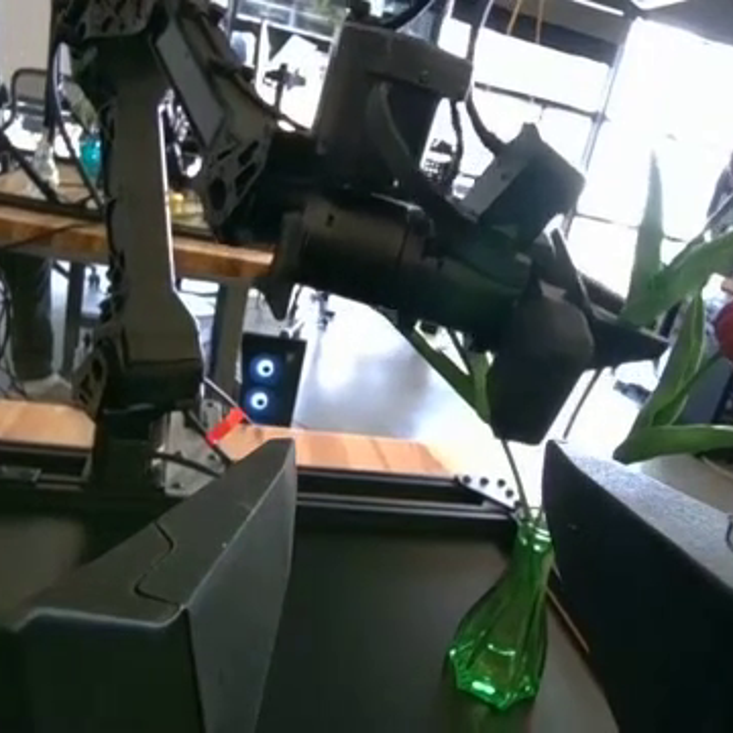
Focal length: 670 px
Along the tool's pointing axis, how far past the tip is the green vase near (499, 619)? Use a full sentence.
The green vase near (499, 619) lies ahead of the gripper tips, along the gripper axis, by 26.1 centimetres.
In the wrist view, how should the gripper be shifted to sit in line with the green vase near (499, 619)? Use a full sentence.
Pointing the fingers straight at the green vase near (499, 619) calls for a shift of 7.5 centimetres to the right and 26.6 centimetres down.
